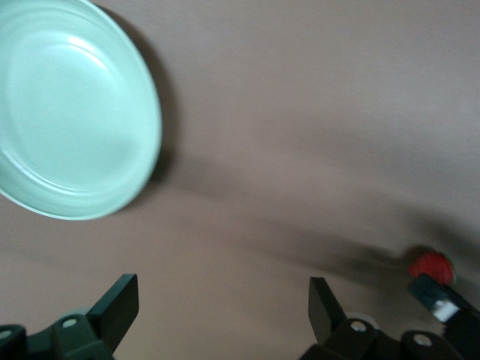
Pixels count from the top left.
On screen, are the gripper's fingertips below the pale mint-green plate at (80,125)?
yes
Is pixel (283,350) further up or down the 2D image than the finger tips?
down
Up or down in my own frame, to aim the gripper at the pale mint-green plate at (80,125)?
up
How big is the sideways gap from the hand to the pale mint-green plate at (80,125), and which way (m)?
0.142 metres left
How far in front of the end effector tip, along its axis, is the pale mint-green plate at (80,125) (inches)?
4.6 inches
